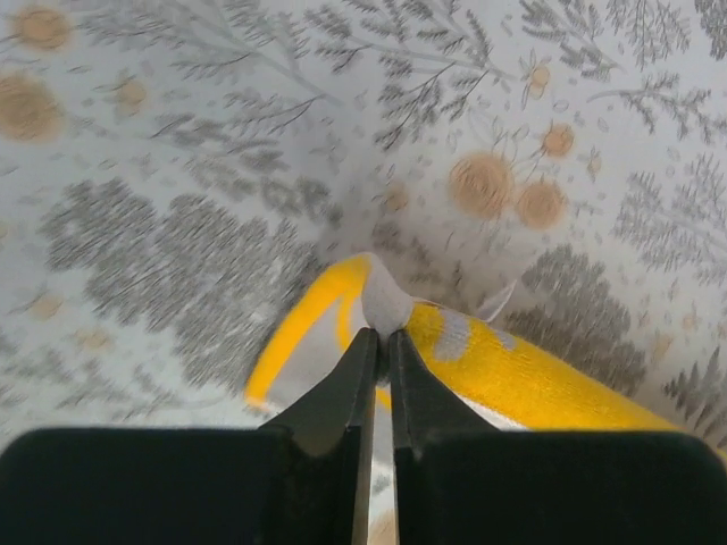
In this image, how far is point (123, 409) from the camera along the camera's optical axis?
0.917 feet

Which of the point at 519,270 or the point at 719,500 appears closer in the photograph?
the point at 719,500

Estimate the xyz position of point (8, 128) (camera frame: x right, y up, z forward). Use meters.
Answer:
(-0.170, 0.069, 0.244)

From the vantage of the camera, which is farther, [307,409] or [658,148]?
[658,148]

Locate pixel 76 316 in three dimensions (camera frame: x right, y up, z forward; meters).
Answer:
(-0.151, -0.023, 0.266)

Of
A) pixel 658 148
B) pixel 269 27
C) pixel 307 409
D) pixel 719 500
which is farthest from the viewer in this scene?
pixel 658 148

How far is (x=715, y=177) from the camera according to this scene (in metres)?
0.309

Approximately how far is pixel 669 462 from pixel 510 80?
281mm

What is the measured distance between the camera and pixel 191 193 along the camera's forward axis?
262 millimetres

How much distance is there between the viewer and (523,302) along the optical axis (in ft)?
1.001

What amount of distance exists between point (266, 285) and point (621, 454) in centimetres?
25.6

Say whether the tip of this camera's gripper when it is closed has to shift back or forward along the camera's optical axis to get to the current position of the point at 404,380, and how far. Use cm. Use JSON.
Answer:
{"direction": "back", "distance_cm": 4.8}

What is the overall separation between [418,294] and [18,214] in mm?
213

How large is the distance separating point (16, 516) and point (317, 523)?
2.9 centimetres

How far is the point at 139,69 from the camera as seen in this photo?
0.809 feet

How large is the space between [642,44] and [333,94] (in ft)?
0.622

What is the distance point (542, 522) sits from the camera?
0.097ft

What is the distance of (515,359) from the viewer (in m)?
0.177

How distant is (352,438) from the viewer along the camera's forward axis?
72mm

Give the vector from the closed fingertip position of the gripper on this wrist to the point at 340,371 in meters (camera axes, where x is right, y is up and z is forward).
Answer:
(-0.011, -0.001, -0.041)

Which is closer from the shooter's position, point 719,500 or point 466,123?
point 719,500

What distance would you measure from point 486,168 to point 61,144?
0.734 feet

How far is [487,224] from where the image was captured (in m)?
0.291

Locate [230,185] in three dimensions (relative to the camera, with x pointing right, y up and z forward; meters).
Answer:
(-0.070, 0.046, 0.264)

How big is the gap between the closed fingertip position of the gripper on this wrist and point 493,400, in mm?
52

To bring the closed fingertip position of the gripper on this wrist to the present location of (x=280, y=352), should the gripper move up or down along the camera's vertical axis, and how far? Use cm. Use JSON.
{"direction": "down", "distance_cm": 2.4}

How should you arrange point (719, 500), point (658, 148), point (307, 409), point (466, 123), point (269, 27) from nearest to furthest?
point (719, 500), point (307, 409), point (269, 27), point (466, 123), point (658, 148)
